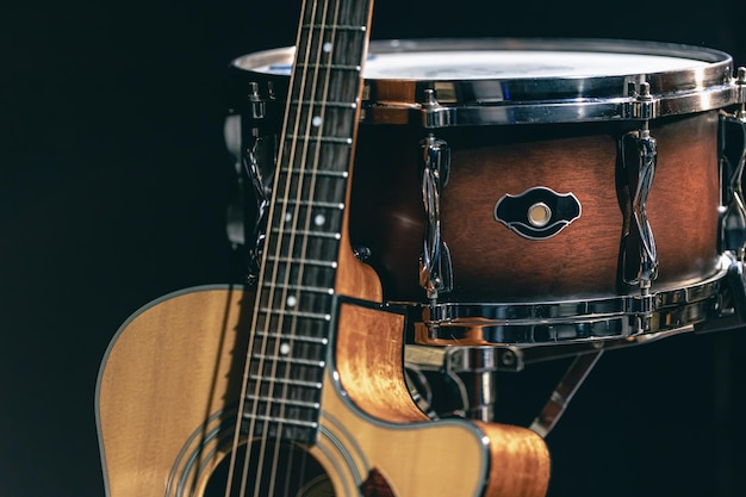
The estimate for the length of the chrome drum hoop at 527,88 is 1.2 ft.
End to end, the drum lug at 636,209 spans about 0.4 ft.
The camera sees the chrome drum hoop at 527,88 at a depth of 4.1 ft.
